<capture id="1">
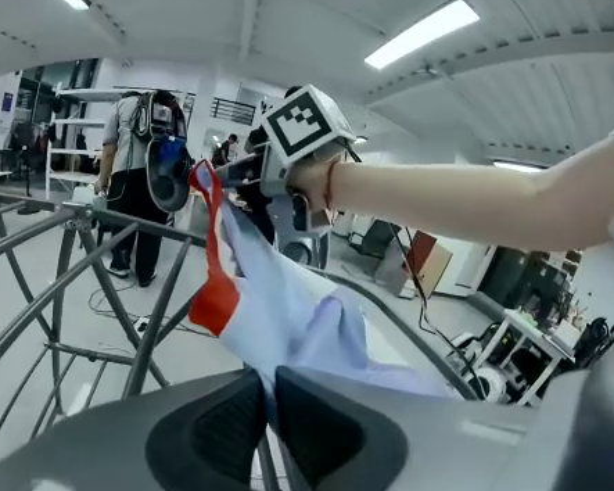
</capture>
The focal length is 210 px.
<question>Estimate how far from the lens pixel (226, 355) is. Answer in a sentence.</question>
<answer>It's 109.2 centimetres away.</answer>
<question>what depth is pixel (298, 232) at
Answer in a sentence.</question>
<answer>It's roughly 25.8 centimetres from the lens.</answer>
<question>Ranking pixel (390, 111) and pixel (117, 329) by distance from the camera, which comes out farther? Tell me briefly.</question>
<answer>Pixel (390, 111).</answer>
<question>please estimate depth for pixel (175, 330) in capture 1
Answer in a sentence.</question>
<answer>The camera is 109.9 centimetres from pixel (175, 330) in capture 1.</answer>
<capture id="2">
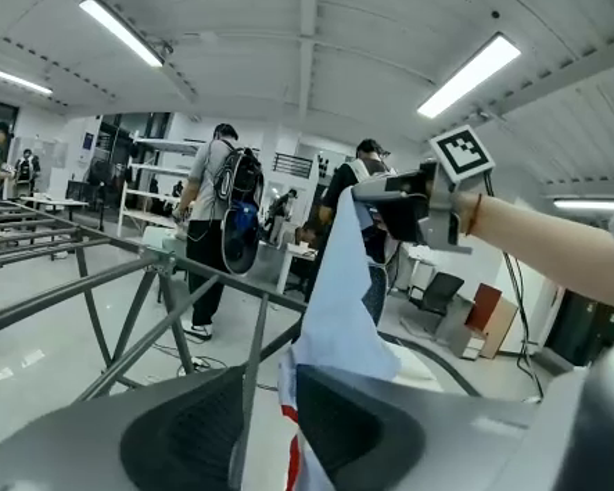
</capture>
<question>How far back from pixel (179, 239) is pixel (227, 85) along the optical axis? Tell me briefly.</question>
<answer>99.3 centimetres farther.</answer>
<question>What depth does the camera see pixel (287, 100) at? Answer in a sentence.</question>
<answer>It's about 299.5 centimetres away.</answer>
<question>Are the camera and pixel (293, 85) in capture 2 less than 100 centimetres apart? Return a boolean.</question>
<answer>False</answer>
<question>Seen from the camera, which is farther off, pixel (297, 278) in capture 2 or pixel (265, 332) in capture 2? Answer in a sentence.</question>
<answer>My answer is pixel (297, 278) in capture 2.</answer>
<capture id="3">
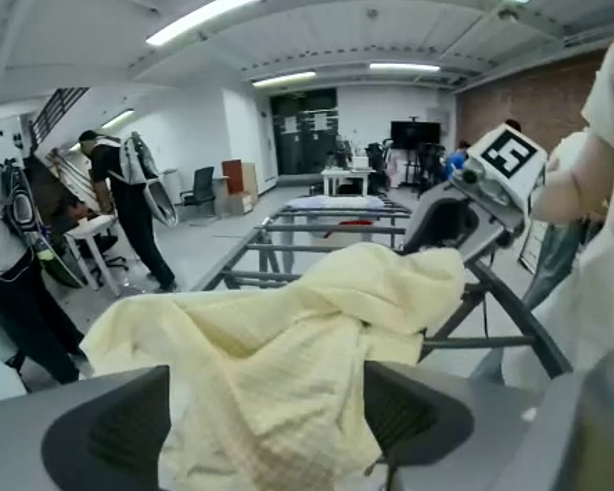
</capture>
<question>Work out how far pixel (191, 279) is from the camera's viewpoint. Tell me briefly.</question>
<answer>Roughly 189.0 centimetres.</answer>
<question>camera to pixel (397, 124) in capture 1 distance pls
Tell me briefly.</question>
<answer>Maybe 346.9 centimetres.</answer>
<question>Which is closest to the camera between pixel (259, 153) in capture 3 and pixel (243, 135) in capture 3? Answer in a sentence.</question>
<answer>That would be pixel (243, 135) in capture 3.</answer>
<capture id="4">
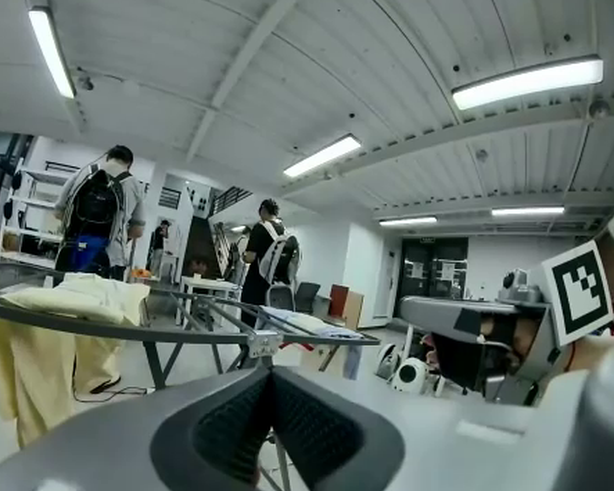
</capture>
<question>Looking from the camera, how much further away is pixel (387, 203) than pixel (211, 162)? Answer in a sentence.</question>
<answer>Pixel (387, 203) is 109.3 centimetres farther back.</answer>
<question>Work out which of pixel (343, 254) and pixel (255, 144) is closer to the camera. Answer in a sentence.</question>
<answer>Pixel (255, 144) is in front.</answer>
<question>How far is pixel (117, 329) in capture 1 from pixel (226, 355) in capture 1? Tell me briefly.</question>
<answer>approx 71.8 centimetres</answer>
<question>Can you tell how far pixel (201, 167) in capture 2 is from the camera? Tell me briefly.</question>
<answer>134.9 centimetres from the camera.</answer>
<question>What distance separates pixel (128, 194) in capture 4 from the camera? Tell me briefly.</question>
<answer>Around 97.8 centimetres.</answer>
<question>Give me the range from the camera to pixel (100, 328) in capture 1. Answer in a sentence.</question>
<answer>It's about 83.0 centimetres away.</answer>
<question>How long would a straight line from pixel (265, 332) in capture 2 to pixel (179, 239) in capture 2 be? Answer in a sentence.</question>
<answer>It's about 118.4 centimetres.</answer>
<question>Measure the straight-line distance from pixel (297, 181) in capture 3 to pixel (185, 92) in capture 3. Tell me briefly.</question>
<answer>Somewhere around 388.8 centimetres.</answer>
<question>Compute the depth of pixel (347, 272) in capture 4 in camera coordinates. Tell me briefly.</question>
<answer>450.8 centimetres or so.</answer>
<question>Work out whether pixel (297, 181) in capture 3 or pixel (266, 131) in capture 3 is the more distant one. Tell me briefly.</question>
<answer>Pixel (297, 181) in capture 3, by depth.</answer>
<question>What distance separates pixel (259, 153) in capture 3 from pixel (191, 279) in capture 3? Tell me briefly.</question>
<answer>Around 412.8 centimetres.</answer>
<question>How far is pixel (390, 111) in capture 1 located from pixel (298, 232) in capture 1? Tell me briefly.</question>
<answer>Around 411.3 centimetres.</answer>
